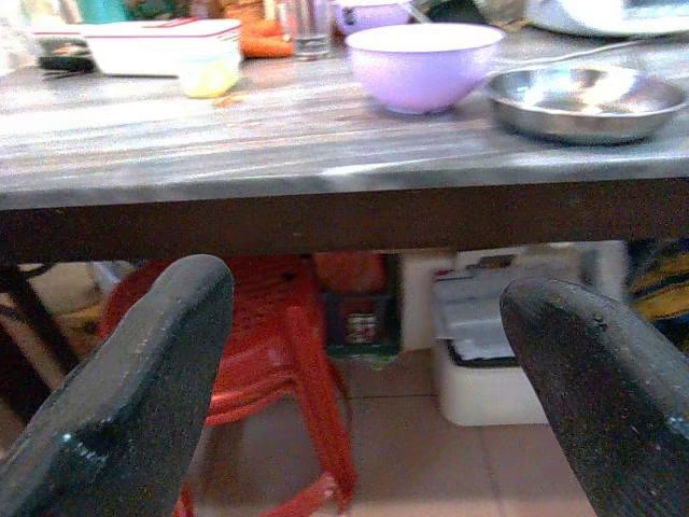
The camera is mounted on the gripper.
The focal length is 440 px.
depth of the surface at (638, 347) (centimeters): 6.5
camera-to-surface at (542, 151) distance (centimeters): 33.5
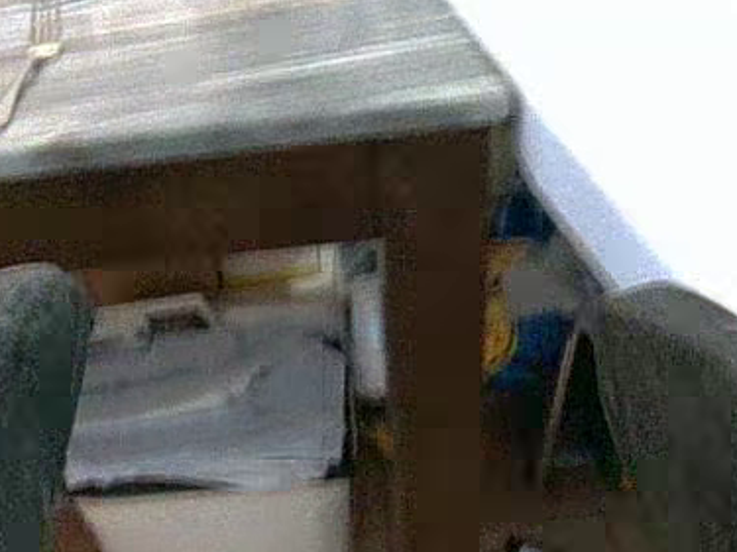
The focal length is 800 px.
depth of the surface at (401, 165) (centimeters): 43.8
camera-to-surface at (317, 236) distance (centimeters): 46.7
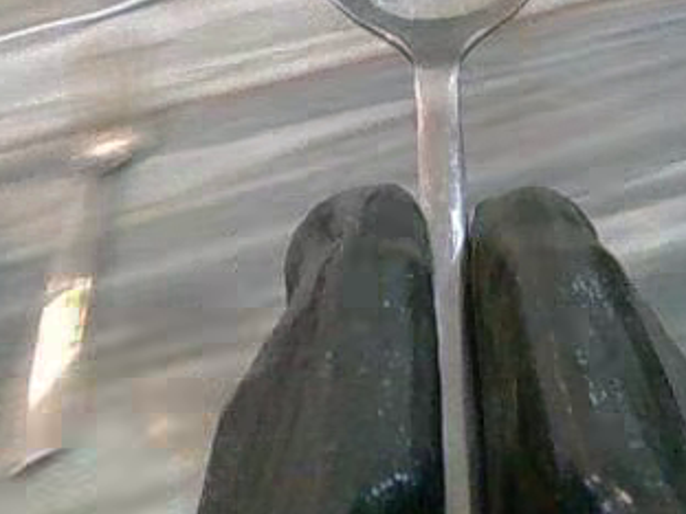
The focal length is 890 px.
depth of the surface at (612, 86) (centimeters): 28.8
camera-to-surface at (159, 77) distance (centimeters): 35.8
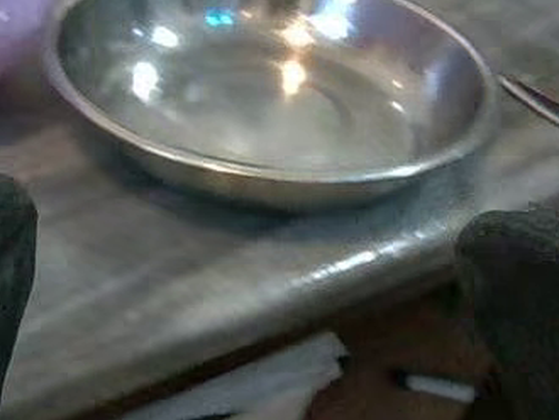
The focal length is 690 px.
depth of the surface at (339, 61) (centimeters): 27.2
camera-to-surface at (55, 363) distance (centimeters): 15.9
